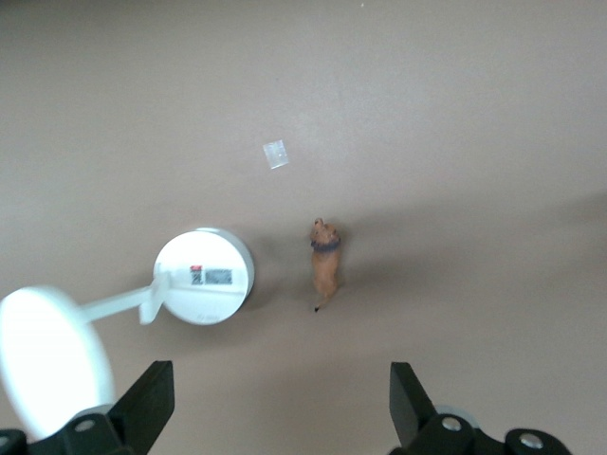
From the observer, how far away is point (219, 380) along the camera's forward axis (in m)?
0.504

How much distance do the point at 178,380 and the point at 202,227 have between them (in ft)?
0.728

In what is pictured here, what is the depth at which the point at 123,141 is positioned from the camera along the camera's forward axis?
1.490 ft

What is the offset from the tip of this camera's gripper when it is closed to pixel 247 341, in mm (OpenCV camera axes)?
(-69, 85, 326)

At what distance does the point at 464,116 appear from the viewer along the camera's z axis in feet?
1.385

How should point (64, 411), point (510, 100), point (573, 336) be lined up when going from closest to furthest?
point (64, 411), point (510, 100), point (573, 336)

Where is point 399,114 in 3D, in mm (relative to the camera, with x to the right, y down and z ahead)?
(109, -137, 427)

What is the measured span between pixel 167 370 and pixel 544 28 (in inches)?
19.41

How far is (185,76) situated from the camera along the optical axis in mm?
436

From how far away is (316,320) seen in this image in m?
0.479

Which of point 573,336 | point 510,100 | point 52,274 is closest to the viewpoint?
point 510,100

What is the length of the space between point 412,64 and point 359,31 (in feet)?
0.230

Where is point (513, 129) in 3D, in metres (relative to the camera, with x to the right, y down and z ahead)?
(0.239, -0.118, 0.421)

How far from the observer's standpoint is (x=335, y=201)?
17.70 inches

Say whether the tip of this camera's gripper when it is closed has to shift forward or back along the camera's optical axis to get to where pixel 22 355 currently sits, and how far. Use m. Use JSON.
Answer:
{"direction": "forward", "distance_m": 0.095}

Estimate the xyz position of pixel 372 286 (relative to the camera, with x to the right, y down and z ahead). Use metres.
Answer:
(0.083, 0.070, 0.465)

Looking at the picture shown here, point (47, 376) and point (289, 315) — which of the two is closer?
point (47, 376)

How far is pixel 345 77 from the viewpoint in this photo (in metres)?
0.423

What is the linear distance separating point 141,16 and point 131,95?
90mm

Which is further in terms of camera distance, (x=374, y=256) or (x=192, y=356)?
(x=192, y=356)

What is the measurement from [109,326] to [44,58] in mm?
349

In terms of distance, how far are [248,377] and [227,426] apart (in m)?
0.083

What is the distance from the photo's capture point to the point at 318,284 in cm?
42.6

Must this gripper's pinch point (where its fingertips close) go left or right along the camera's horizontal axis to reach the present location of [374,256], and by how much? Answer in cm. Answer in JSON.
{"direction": "right", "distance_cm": 9.5}

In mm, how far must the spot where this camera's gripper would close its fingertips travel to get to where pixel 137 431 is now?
64

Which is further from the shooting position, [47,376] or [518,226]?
[518,226]

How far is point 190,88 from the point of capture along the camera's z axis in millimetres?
438
